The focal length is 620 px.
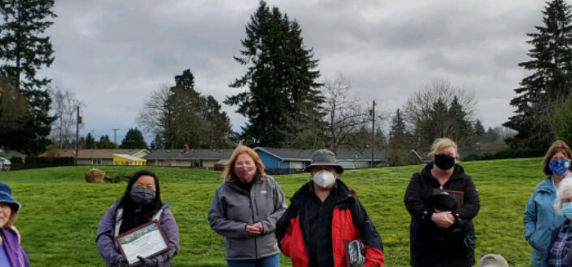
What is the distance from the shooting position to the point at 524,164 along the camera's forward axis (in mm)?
28951

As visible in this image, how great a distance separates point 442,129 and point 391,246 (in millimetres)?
45748

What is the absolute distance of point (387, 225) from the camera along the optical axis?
13.3m

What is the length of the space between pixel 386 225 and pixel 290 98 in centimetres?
4692

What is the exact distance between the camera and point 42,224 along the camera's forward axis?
48.8 ft

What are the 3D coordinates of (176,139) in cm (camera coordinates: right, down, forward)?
(-1366, 76, 7773)

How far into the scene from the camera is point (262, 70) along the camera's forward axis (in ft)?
196

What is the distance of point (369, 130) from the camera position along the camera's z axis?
181ft

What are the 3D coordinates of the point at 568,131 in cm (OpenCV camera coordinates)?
(958, -6, 2065)

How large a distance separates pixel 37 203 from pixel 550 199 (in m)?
14.9

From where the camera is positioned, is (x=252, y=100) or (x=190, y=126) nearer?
(x=252, y=100)

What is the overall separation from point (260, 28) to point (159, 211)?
56.4 metres

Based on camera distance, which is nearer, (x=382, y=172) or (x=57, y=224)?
(x=57, y=224)

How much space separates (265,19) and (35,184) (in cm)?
4215

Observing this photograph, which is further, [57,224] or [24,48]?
[24,48]

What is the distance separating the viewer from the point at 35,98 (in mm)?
56770

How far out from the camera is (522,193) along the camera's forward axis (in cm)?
1577

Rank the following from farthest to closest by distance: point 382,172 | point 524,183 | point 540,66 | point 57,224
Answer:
point 540,66
point 382,172
point 524,183
point 57,224

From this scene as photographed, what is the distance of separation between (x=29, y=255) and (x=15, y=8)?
169ft

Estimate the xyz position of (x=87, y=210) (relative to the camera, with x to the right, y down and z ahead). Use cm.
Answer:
(-518, 201, 1624)

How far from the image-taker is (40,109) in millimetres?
56568

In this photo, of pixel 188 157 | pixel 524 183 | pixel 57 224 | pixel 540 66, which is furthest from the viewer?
pixel 188 157

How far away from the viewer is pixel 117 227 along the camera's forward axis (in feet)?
17.5
